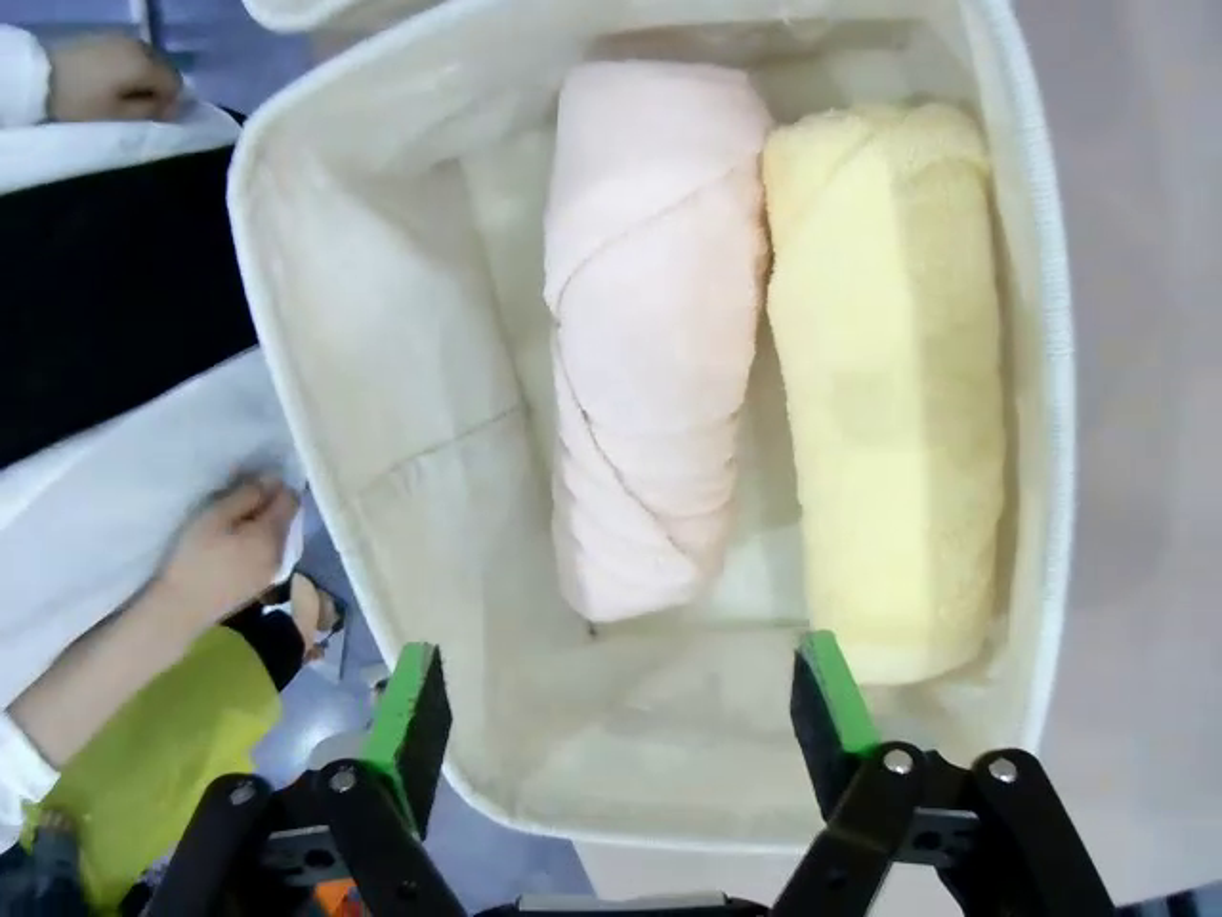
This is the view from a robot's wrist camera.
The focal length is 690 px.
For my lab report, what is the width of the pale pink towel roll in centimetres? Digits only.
7
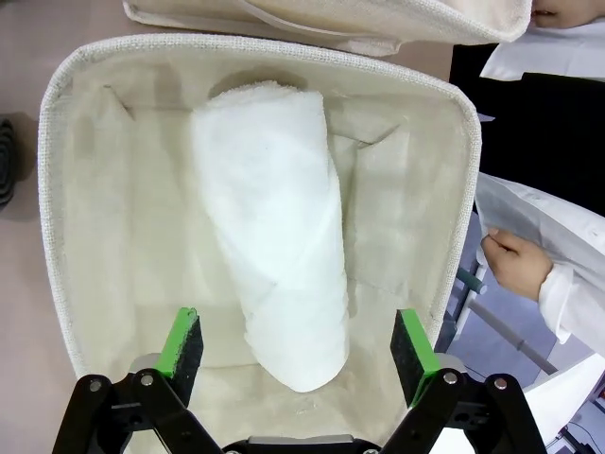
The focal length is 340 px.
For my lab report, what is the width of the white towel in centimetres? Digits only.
8
